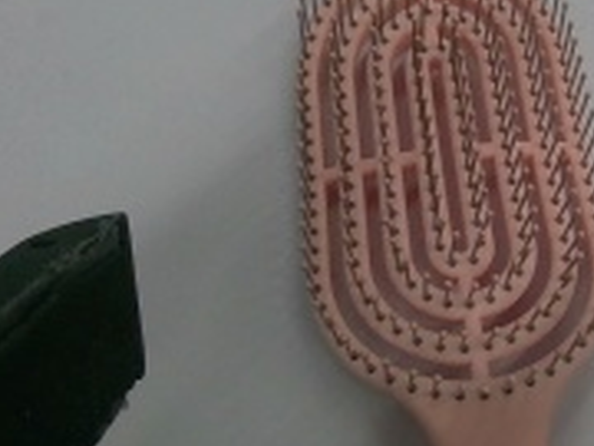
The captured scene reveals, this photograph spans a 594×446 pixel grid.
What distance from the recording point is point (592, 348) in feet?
0.49

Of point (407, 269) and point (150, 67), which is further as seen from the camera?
point (150, 67)

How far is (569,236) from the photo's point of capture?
161 millimetres

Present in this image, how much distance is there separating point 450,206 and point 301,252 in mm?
39

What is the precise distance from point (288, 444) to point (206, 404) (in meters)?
0.02

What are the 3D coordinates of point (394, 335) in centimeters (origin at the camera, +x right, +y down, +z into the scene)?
(2.2, 2.5, 15.8)

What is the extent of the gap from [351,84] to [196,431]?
92mm

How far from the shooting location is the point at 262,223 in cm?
18.7

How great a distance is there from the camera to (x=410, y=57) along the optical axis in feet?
0.60

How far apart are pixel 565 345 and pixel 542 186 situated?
3.9cm

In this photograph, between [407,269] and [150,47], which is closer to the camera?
[407,269]

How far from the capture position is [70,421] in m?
0.08

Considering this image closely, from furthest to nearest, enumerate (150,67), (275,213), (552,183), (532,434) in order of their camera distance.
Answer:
(150,67) > (275,213) > (552,183) > (532,434)

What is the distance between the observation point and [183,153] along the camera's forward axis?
0.651 feet

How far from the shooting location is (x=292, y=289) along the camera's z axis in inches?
7.07

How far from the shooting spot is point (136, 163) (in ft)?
0.66

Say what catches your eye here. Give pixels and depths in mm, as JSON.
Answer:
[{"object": "pink hairbrush", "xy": [450, 193], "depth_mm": 171}]

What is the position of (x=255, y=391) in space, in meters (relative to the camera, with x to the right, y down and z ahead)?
(-0.009, 0.039, 0.173)
